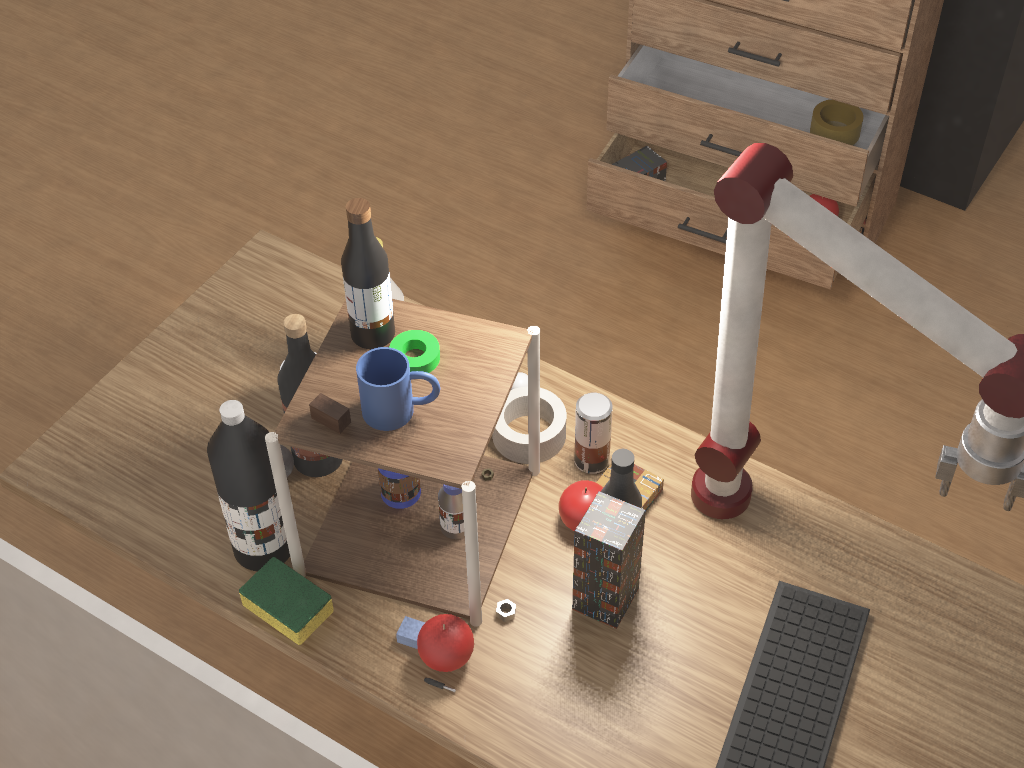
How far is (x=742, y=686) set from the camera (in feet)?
6.79

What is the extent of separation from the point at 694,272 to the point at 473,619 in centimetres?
155.0

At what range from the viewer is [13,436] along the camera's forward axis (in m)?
3.20

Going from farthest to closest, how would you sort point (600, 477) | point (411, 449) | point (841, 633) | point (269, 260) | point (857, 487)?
point (857, 487), point (269, 260), point (600, 477), point (841, 633), point (411, 449)

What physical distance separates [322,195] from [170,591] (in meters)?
1.13

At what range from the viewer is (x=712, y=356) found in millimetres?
3316

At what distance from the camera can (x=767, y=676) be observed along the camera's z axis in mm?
2062

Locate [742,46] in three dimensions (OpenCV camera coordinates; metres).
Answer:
(0.471, -0.689, 3.142)

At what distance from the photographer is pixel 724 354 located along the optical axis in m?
2.02

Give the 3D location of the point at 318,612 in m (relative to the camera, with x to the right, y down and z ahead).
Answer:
(-0.266, 0.314, 2.116)

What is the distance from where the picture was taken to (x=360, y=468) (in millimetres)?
2305

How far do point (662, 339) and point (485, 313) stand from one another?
39.5 cm

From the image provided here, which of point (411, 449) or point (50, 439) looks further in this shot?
point (50, 439)

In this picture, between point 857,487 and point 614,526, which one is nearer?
point 614,526

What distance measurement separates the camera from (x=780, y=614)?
2.12m

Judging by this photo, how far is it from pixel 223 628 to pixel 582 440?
0.98 m

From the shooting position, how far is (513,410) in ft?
7.73
